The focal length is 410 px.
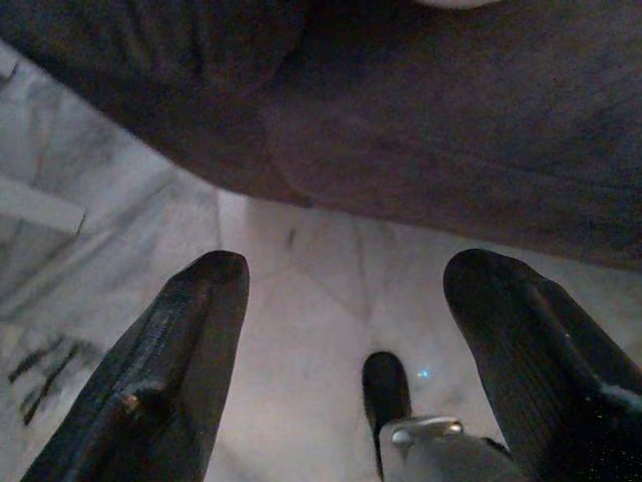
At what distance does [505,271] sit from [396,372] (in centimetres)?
57.2

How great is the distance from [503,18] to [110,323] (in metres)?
0.725

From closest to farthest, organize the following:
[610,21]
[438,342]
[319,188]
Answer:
[610,21] < [319,188] < [438,342]

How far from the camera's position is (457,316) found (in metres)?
0.099

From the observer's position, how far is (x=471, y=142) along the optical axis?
277 millimetres

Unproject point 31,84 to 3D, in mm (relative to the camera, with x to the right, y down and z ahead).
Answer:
(-628, -330, 866)

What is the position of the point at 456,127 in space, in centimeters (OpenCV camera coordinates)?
(9.1, -7.5, 27.3)

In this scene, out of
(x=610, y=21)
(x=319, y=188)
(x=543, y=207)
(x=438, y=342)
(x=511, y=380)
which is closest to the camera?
(x=511, y=380)

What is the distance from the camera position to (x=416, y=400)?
0.614 metres

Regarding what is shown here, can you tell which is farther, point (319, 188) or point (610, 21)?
point (319, 188)

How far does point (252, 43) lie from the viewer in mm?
229

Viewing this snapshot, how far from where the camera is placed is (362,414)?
0.620 m

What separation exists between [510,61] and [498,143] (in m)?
0.051

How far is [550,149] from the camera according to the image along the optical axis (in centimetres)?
26.8

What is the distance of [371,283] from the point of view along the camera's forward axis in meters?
0.664

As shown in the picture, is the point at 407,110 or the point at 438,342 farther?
the point at 438,342

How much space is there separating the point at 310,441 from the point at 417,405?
0.175 meters

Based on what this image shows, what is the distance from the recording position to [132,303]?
710mm

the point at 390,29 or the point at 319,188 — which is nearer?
the point at 390,29

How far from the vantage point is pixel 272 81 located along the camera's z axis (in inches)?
11.04

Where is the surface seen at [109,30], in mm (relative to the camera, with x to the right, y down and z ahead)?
(-107, -104, 201)

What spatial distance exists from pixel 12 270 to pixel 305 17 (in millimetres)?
794

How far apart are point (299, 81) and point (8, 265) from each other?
2.556 ft
